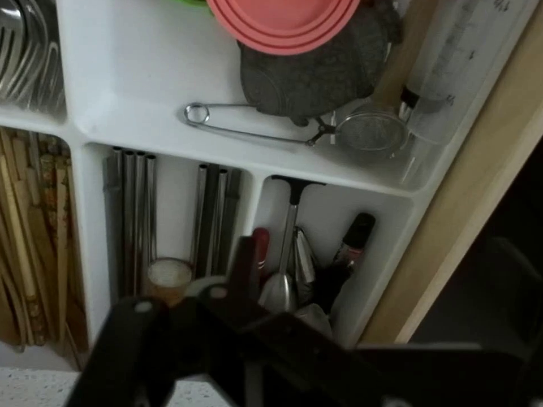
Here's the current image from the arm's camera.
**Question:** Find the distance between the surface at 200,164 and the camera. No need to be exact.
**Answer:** About 0.32m from the camera.

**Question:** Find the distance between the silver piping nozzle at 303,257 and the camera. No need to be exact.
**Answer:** About 0.36m from the camera.

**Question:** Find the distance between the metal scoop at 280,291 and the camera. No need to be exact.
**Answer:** About 0.37m from the camera.

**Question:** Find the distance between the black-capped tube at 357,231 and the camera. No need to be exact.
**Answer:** About 0.35m from the camera.

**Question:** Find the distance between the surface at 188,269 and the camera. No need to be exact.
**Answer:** About 0.38m from the camera.

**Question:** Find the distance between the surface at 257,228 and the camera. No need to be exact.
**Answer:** About 0.36m from the camera.

